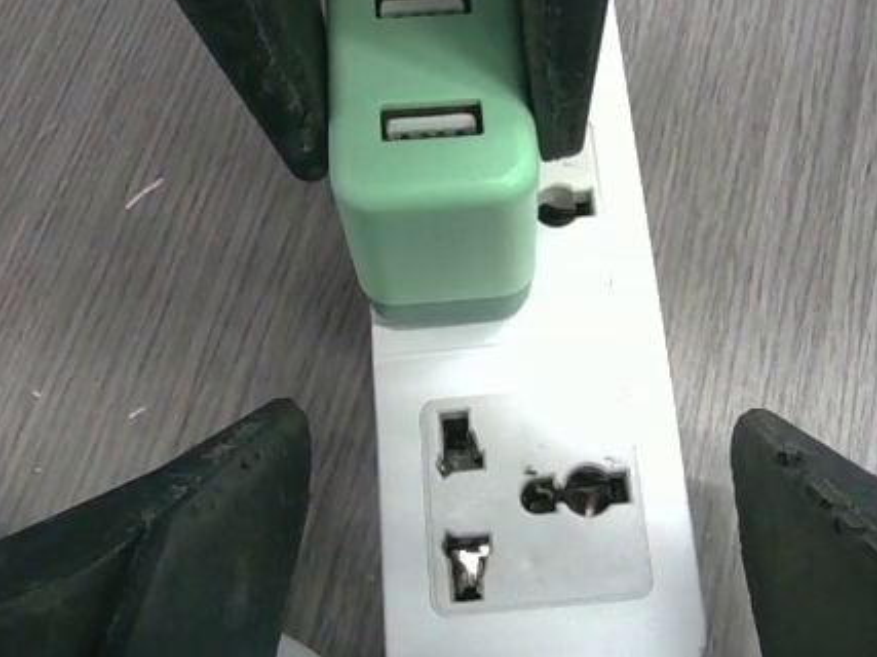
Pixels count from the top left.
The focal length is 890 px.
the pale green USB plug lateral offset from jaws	0.9 centimeters to the left.
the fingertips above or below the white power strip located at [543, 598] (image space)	Above.
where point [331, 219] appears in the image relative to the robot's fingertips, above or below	Above.
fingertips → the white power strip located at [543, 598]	3.0 centimeters.
